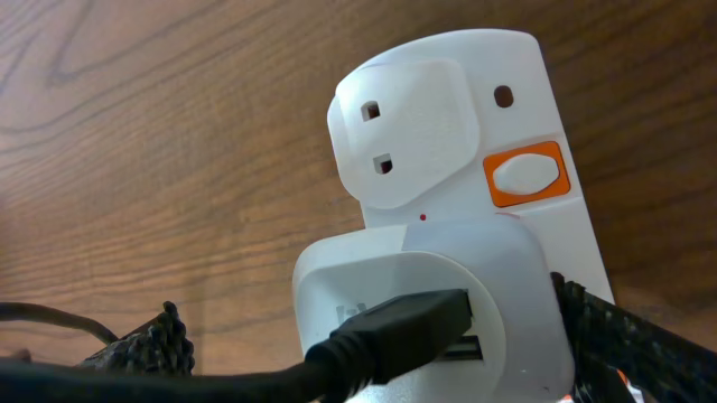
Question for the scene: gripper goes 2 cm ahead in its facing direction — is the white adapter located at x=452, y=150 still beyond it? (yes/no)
yes
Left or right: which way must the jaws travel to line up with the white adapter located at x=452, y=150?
Right, as far as I can tell.
